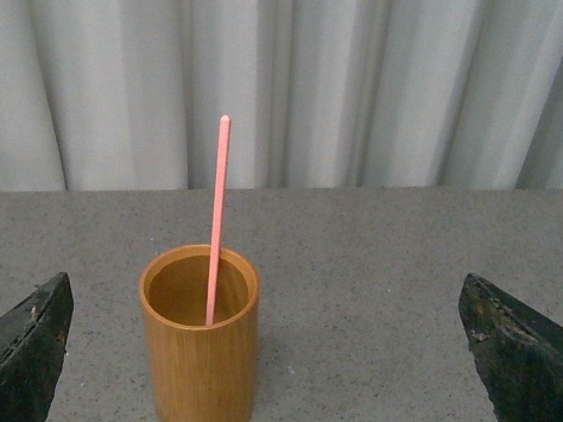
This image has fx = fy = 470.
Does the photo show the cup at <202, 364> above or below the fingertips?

below

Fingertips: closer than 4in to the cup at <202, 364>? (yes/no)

no

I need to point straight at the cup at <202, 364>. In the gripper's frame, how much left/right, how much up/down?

0.7in left; 7.1in down

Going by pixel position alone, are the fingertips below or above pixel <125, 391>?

above

